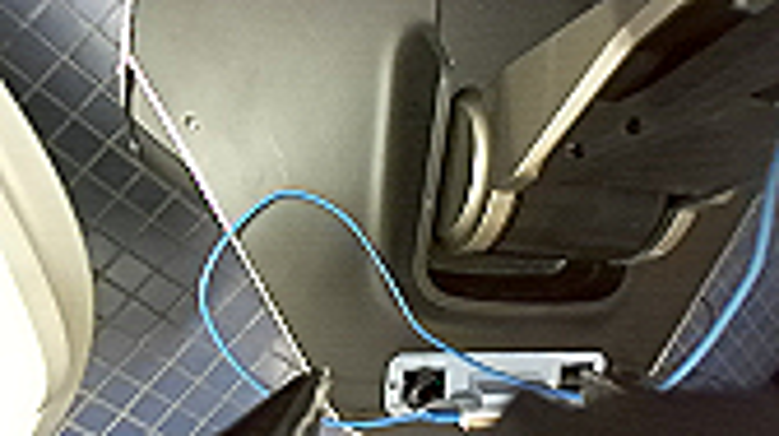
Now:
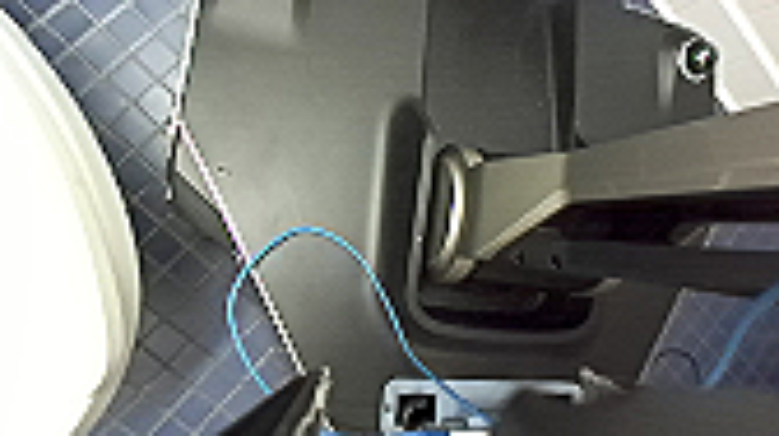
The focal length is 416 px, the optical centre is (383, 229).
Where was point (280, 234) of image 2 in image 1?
[261, 199]
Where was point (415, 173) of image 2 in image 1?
[427, 122]
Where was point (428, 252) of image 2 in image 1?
[442, 222]
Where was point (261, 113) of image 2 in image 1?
[235, 46]
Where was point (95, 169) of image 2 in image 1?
[5, 134]
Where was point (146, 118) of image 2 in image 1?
[113, 45]
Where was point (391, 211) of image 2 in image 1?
[397, 168]
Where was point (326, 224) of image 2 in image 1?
[317, 187]
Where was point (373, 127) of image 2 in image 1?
[375, 62]
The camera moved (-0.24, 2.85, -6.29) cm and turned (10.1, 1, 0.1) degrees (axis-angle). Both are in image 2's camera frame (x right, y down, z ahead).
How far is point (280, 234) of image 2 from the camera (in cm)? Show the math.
Match in image 1: (261, 199)
Lens distortion: small
Corrected for the turn = (261, 199) rotated by (-10.1, -1, -0.1) degrees = (253, 273)
Disparity in y = 273 - 234 = 39 px
Pixels from centre = 273 - 229 = 44 px
Depth = (focal length * move down - pixels from centre * move ahead) / disparity = (416 * 2.85 - 44 * (-6.29)) / 39 = (1185.6 - (-276.76)) / 39 = 1462.36 / 39 = 37.5 cm
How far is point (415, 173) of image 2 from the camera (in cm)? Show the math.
Match in image 1: (427, 122)
Lens distortion: small
Corrected for the turn = (427, 122) rotated by (-10.1, -1, -0.1) degrees = (418, 198)
Disparity in y = 198 - 173 = 25 px
Pixels from centre = 198 - 229 = -31 px
Depth = (focal length * move down - pixels from centre * move ahead) / disparity = (416 * 2.85 - (-31) * (-6.29)) / 25 = (1185.6 - 194.99) / 25 = 990.61 / 25 = 39.6 cm
